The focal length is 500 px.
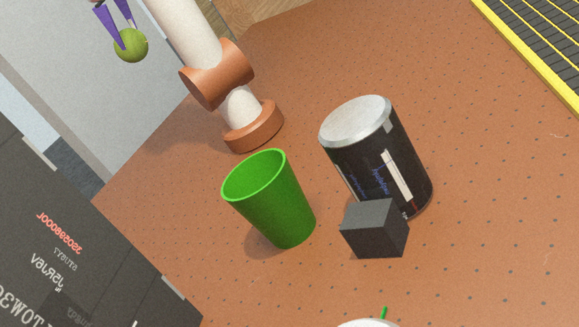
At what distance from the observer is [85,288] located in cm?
42.1

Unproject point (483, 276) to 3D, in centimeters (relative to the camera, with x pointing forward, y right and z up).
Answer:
(39.0, 15.1, -8.9)

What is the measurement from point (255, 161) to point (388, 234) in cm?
18.4

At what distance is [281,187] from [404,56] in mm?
362

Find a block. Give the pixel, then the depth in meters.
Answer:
(375, 229), 0.436 meters

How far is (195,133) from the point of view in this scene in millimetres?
965

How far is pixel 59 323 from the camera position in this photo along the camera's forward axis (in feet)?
1.292

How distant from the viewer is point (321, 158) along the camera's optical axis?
0.651 meters

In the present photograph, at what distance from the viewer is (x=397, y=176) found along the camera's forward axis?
17.83 inches

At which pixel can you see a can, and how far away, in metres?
(375,154), 0.438 metres

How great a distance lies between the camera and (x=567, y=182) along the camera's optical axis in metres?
0.418

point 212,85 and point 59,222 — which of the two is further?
point 212,85

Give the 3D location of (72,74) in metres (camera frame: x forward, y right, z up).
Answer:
(2.512, -1.090, 0.447)

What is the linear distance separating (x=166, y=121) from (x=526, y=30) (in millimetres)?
762

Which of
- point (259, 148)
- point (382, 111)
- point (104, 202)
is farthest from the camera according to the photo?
point (104, 202)

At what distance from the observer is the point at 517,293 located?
14.38 inches

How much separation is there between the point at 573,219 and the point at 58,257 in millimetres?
410

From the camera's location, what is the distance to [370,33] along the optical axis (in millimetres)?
892

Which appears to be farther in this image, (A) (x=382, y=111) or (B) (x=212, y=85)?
(B) (x=212, y=85)

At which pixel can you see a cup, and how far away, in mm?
[272, 202], 499 mm
